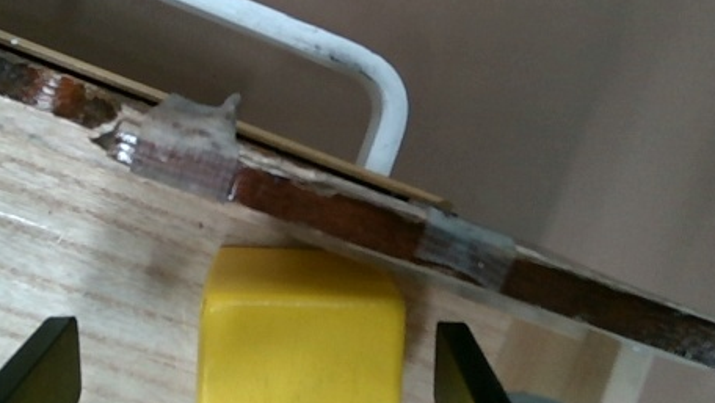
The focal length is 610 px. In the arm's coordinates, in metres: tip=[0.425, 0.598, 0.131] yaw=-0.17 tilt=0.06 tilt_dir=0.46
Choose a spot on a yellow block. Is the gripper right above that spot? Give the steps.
Yellow block: pixel (300, 366)
Spot straight below the gripper: (263, 336)
Error right in the image ≈ 0.008 m
Error up in the image ≈ -0.001 m
Image right, in the arm's axes = (cos(yaw), sin(yaw)) = (cos(-0.17), sin(-0.17)) = (0.986, -0.169)
Image up, in the arm's axes = (-sin(yaw), cos(yaw)) = (0.169, 0.986)
Move = error right × image right + error up × image up = 0.008 × (0.986, -0.169) + (-0.001) × (0.169, 0.986) = (0.008, -0.002) m
Goal = tip + move = (0.425, 0.598) + (0.008, -0.002) = (0.433, 0.596) m
Length of the move = √(0.008² + (-0.002)²) = 0.008 m
Lined up (within 0.02 m)? 0.008 < 0.02, so yes
